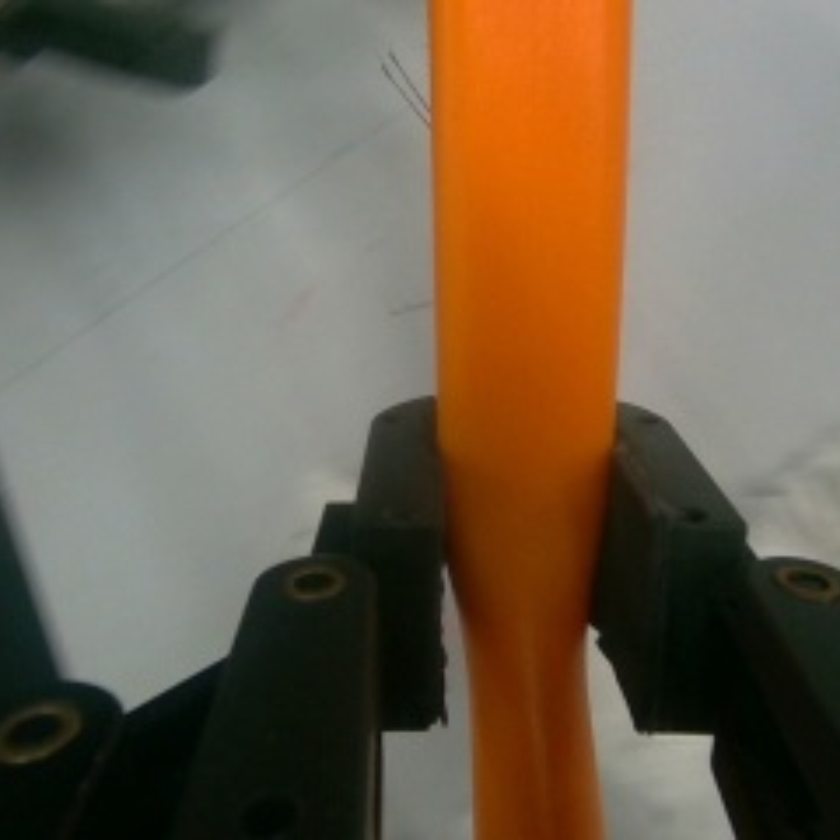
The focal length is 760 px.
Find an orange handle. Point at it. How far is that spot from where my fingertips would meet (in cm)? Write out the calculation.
Where the fingertips would meet: pixel (506, 477), depth ≈ 11.2 cm
Orange handle: pixel (526, 54), depth ≈ 7.8 cm
Forward = object depth - fingertip depth = 7.8 - 11.2 = -3.4 cm
Right of the fingertips ≈ -0.1 cm
Down from the fingertips ≈ -4.6 cm
Total distance = sqrt(forward^2 + right^2 + down^2) = sqrt((-3.4)^2 + (-0.1)^2 + (-4.6)^2) = 5.7 cm
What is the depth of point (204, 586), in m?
0.226
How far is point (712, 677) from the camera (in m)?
0.078
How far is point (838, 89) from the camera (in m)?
0.213
